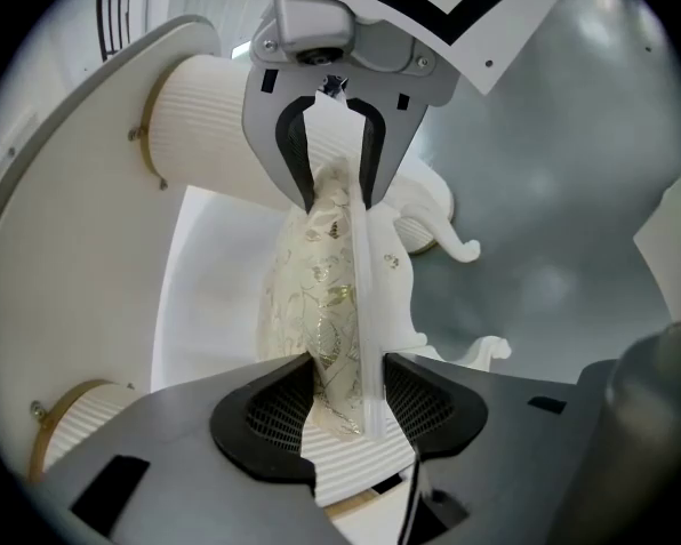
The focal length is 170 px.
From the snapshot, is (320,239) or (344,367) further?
(320,239)

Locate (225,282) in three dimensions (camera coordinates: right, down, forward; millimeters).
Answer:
(-400, 36, 541)

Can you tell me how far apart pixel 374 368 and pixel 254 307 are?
58.7 centimetres

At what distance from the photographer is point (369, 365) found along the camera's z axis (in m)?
0.087

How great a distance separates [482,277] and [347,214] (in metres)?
0.445

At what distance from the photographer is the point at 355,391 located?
0.082m

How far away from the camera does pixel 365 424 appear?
76 mm

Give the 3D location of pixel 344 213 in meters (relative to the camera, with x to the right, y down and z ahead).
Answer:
(0.003, -0.042, 0.117)

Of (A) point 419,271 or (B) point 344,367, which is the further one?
(A) point 419,271

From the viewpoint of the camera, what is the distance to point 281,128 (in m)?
0.078

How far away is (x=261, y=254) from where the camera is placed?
0.604 metres

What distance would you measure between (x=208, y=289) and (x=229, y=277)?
8.3cm

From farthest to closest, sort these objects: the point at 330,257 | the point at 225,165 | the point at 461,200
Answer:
the point at 461,200 → the point at 225,165 → the point at 330,257

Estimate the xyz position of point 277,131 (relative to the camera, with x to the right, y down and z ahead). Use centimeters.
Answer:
(-3.6, -7.9, 7.8)

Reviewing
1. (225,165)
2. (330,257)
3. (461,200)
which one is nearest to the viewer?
(330,257)

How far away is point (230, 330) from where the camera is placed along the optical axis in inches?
20.03

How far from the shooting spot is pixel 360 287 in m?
0.103

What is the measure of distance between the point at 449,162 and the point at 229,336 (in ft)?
3.120

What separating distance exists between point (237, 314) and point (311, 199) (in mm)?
571

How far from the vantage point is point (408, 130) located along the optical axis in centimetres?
8.1

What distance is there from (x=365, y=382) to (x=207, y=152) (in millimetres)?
402

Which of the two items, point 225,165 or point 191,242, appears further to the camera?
point 191,242

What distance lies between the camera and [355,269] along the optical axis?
10.6 cm
